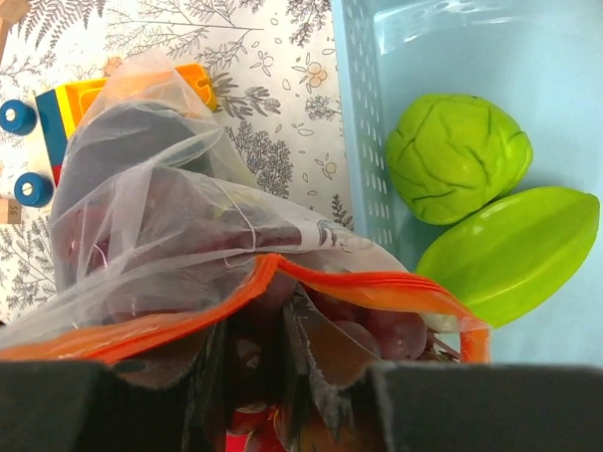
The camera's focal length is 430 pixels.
The depth of the point at (567, 209) is 22.2 centimetres.
The point at (457, 49) lies at roughly 27.7 centimetres from the camera.
Taking depth into account, the point at (196, 301) and the point at (182, 356) are 3.4 centimetres apart.
The point at (90, 397) sits 3.1 centimetres from the camera.
Seen from the camera, the point at (101, 132) lies at a depth of 15.8 centimetres.
